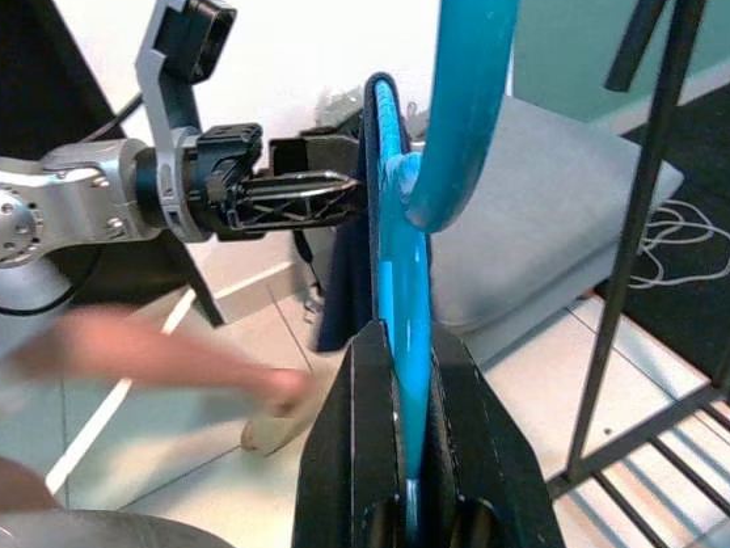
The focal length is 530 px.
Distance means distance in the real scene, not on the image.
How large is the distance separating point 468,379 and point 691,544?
95.9 cm

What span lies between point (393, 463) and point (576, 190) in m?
0.93

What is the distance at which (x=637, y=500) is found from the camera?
0.86 meters

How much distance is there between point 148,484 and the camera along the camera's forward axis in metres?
1.03

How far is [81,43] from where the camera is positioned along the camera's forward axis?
856 millimetres

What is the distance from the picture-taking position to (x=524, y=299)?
0.81 meters

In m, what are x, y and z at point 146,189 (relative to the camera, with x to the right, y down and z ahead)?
(-0.122, -0.047, 0.291)

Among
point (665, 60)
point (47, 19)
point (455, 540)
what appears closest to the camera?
point (455, 540)

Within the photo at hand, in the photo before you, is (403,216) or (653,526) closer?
(403,216)

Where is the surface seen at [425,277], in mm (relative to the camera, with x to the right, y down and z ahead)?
(10, 0, 85)

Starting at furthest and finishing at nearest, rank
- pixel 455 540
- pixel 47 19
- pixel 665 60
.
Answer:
pixel 47 19 > pixel 665 60 > pixel 455 540

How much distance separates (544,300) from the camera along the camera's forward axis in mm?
837

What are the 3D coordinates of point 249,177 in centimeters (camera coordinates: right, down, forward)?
(-6.4, -5.3, 28.9)

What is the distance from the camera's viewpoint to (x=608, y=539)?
0.83 m

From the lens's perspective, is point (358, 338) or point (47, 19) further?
point (47, 19)

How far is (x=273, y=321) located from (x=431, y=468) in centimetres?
128.0

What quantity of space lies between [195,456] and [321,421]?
1092 millimetres

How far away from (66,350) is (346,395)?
69.7cm

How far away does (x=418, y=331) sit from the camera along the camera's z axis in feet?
0.27

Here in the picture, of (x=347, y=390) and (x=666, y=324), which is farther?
(x=666, y=324)

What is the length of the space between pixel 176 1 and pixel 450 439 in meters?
0.26

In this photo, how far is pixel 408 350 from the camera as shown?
3.14 inches

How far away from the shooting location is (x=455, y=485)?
64mm
